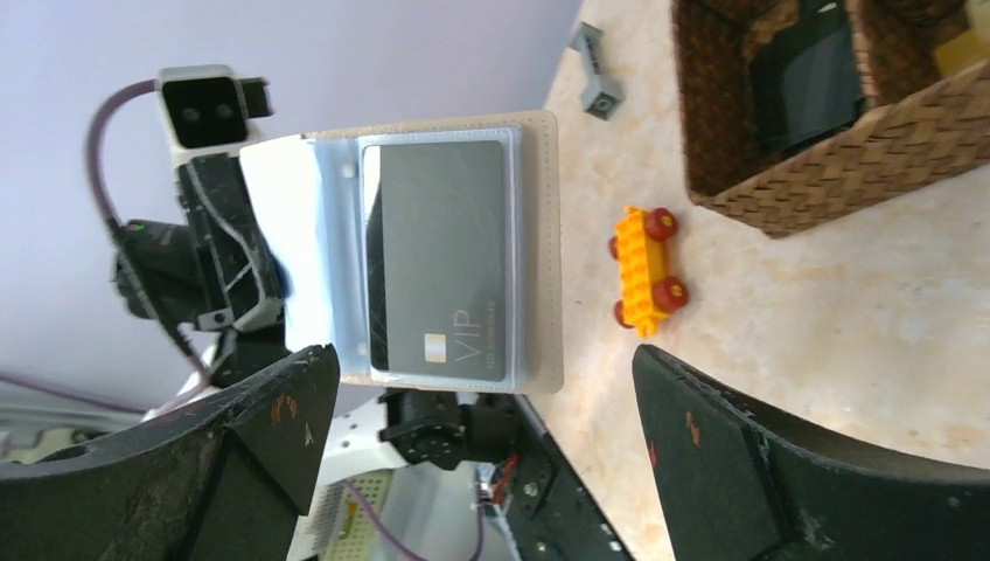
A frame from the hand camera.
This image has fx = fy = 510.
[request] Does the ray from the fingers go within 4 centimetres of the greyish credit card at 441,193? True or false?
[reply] true
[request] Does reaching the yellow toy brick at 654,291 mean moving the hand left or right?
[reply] right
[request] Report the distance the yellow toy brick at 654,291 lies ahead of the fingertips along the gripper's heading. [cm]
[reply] 17.3
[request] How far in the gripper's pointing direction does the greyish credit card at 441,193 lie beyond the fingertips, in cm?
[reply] 5.6
